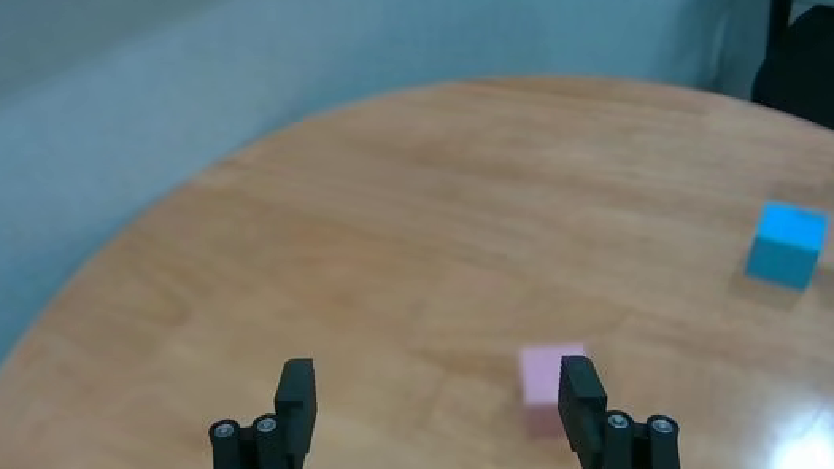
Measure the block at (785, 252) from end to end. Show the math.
True size ≈ 4.3 cm
Edges: (776, 284), (798, 207)
Size in pixels = √((798 − 776)² + (284 − 207)²) = 80 px
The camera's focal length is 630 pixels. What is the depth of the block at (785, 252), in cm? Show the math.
Depth = focal length × true size / size in pixels = 630 × 4.3 / 80 = 33.9 cm
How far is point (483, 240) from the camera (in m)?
0.40
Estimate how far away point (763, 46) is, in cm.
129.0
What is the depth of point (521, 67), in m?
0.79
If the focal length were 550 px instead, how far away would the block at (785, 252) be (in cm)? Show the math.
Depth = focal length × true size / size in pixels = 550 × 4.3 / 80 = 29.6 cm
